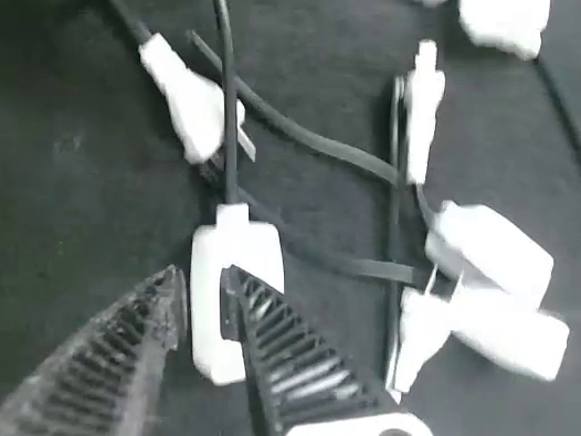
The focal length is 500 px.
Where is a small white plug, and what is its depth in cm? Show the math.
Location: (425, 81)
Edge pixels: (414, 183), (430, 41)
Apparent size = sqrt((430 - 414)**2 + (183 - 41)**2) = 143 px
Physical size ~ 6.5 cm
Depth = focal length * physical size / apparent size = 500 * 6.5 / 143 = 22.7 cm
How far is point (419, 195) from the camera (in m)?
0.23
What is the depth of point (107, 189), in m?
0.17
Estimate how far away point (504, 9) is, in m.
0.21
